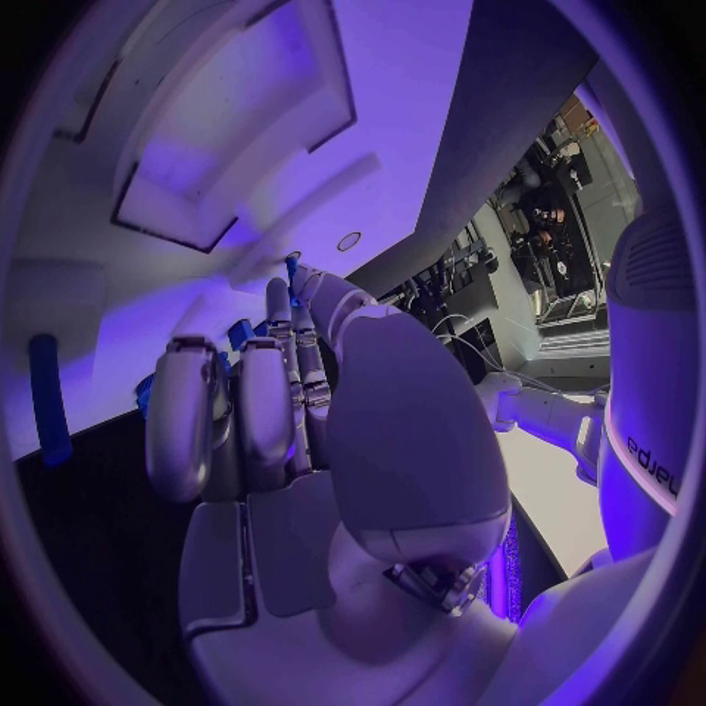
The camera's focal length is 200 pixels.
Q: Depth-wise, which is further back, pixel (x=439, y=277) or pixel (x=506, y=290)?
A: Pixel (x=506, y=290)
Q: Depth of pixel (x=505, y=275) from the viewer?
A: 246.7 centimetres
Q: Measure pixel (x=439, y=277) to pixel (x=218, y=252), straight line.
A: 79.1 centimetres
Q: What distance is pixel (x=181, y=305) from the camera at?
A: 10.0 centimetres
